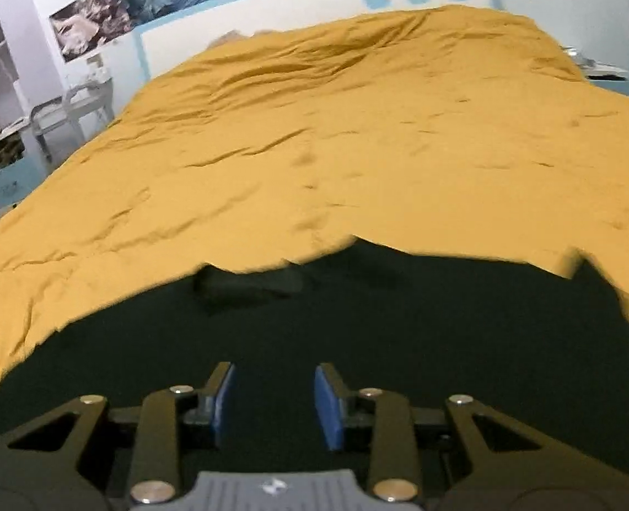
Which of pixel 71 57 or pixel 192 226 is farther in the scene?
pixel 71 57

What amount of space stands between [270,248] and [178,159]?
593 mm

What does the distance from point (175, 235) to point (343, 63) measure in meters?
1.017

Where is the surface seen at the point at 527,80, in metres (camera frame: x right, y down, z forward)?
(0.566, -0.460, 0.921)

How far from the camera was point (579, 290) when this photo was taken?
28.8 cm

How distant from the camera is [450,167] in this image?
1.780ft

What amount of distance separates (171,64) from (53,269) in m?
1.487

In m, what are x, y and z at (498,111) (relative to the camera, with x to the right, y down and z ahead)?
(0.370, -0.288, 0.737)

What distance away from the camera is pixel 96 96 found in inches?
62.69

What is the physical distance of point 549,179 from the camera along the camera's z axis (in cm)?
45.7

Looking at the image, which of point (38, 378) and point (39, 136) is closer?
point (38, 378)

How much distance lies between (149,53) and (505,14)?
1.559 m

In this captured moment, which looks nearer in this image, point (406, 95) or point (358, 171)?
point (358, 171)

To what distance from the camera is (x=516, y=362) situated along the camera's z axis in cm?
24.8

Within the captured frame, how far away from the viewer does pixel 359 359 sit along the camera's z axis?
286 mm

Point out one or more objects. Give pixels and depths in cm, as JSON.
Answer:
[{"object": "yellow bedspread", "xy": [364, 141], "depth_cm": 71.5}, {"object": "chair", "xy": [71, 116], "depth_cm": 150.9}]

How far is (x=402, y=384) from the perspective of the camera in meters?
0.258

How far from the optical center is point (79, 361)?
314mm
